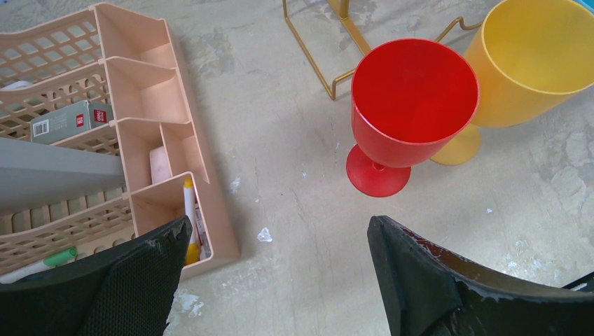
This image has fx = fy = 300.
Question: If the yellow cup near (529, 55)'s image x-coordinate (increasing rightward) were mistakenly reported using the red cup near (415, 83)'s, would the value be too large or too small?
Answer: too small

Question: Measuring the yellow cup near (529, 55)'s sideways offset from the gripper along the camera's right-to-left axis, is it negative or positive?
Answer: negative

